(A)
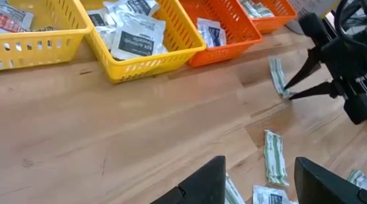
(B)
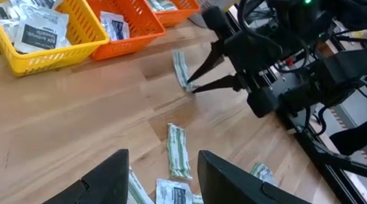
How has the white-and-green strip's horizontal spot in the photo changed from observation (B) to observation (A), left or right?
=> right
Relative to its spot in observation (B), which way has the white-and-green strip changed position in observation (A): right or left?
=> right
